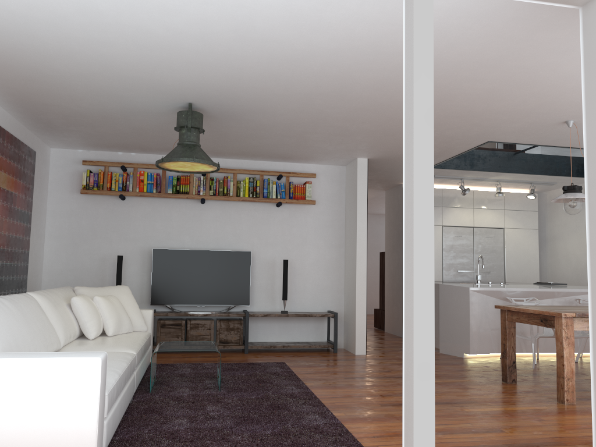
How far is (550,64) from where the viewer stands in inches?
143

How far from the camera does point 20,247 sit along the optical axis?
5481 millimetres

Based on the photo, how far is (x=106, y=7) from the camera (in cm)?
296

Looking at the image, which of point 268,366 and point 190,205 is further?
point 190,205

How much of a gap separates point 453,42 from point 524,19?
0.45m

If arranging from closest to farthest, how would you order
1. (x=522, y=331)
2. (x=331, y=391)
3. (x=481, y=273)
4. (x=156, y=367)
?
(x=331, y=391) < (x=156, y=367) < (x=522, y=331) < (x=481, y=273)

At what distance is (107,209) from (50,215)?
0.68 metres

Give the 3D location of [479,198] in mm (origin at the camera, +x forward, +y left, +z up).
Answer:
(8649, -3048, 424)

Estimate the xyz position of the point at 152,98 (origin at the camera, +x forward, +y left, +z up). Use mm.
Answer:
(4523, 1272, 1094)

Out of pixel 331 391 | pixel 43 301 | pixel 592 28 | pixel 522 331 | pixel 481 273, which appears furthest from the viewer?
pixel 481 273

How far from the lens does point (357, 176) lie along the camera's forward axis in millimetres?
6674

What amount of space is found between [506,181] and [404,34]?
6464mm

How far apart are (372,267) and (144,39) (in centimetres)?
1031

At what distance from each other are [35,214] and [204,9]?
412 cm

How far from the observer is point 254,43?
3.39 m

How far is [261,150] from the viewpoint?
21.0 feet

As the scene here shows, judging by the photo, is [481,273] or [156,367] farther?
[481,273]

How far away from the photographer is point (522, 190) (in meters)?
8.92

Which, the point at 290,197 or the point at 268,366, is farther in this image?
the point at 290,197

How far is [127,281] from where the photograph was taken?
6534 mm

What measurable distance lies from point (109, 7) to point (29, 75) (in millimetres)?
1476

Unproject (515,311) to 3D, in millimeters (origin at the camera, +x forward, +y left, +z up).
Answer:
(4869, -2051, -826)

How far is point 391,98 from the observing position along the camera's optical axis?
4.39 meters
